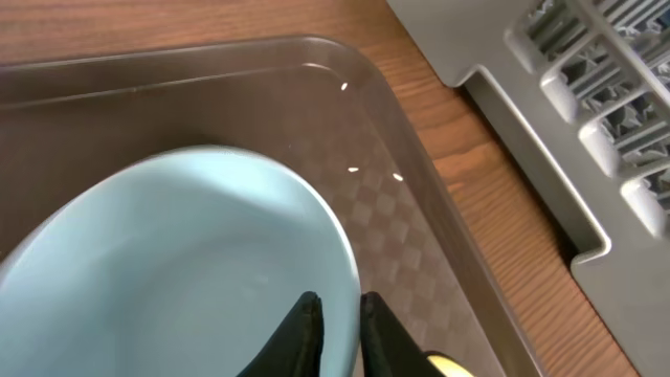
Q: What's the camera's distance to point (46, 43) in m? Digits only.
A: 0.188
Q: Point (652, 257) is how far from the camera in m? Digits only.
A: 0.194
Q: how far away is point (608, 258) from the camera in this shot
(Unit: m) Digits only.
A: 0.213
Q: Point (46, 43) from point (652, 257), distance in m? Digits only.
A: 0.365
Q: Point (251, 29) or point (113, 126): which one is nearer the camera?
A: point (113, 126)
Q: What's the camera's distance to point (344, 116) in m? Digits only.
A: 0.228
